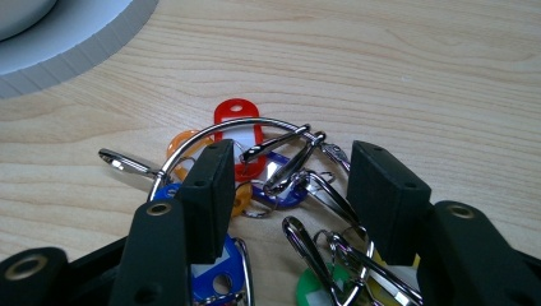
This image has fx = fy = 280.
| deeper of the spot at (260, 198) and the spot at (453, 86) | The spot at (453, 86). |
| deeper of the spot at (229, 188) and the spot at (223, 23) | The spot at (223, 23). |
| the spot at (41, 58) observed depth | 0.143 m. |
